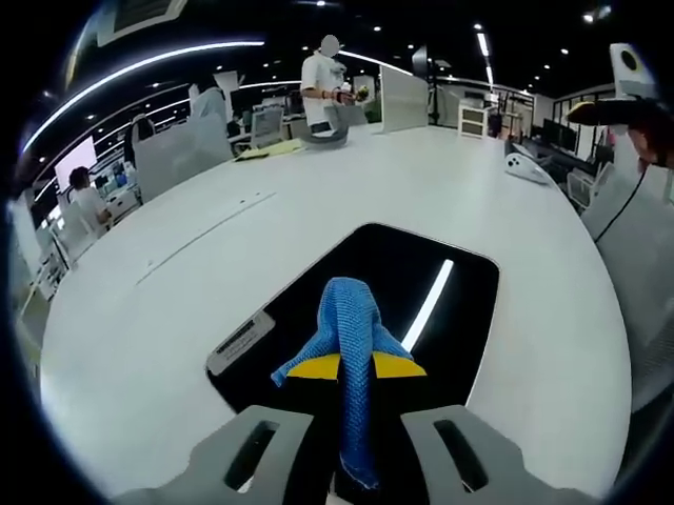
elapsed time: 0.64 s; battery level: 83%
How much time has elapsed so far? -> 0.64 s
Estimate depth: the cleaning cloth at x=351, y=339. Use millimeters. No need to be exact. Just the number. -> 111
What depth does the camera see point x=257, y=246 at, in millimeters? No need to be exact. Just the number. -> 244
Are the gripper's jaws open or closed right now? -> Closed on the blue cloth
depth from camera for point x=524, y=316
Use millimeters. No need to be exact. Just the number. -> 141
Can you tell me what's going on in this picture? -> A gripper holds a piece of blue cloth over a shiny black panel on a white table, in a large office with a few people in the background.
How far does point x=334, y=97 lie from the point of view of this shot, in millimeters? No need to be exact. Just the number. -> 1180
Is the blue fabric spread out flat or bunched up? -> It is bunched up and hanging down rather than spread flat.
